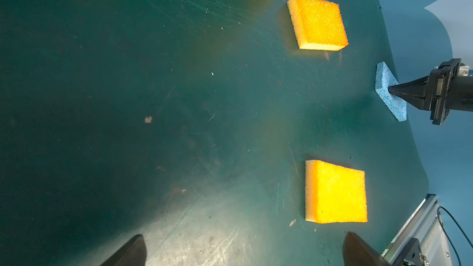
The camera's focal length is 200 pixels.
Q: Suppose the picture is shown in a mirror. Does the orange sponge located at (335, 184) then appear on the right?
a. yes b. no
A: b. no
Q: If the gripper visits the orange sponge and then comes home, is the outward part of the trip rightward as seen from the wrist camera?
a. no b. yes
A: b. yes
